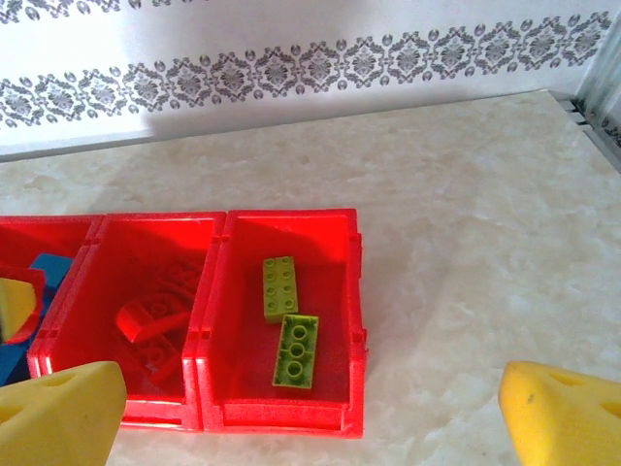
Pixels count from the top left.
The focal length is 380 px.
> Is the lime green lego seen at (294, 368) to your left, gripper-wise? Return JSON.
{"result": true}
> Given the gripper's current pointing direction, how far ahead of the fingertips is the lime green lego seen at (294, 368)? Report lengths in centimeters. Return JSON.
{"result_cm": 17.4}
